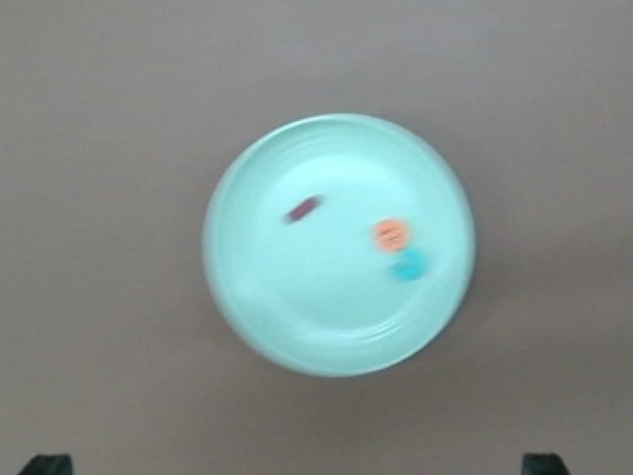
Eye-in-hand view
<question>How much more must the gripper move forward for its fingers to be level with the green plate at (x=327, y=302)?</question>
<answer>17 in.</answer>
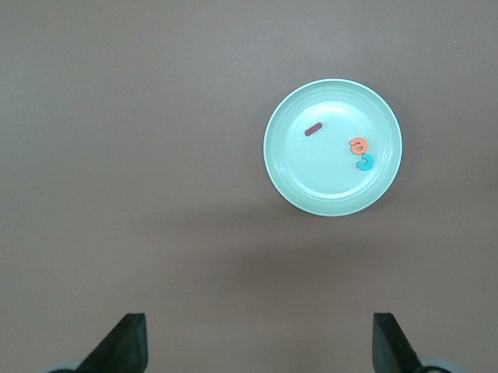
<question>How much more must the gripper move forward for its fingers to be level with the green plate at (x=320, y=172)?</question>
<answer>16 in.</answer>
